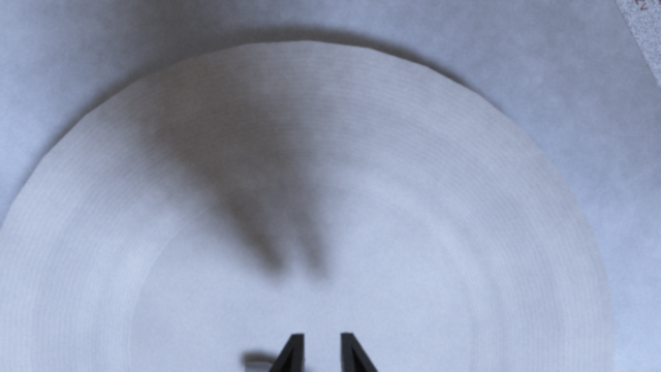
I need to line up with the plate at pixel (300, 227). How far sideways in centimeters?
0.9 left
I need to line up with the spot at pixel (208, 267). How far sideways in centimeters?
4.8 left
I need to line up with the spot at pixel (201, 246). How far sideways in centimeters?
5.0 left
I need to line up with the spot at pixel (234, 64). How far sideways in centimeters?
3.2 left
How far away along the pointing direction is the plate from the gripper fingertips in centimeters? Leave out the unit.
3.6
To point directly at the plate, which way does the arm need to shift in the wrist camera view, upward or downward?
up
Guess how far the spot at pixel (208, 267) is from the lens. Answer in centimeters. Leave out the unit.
18.1
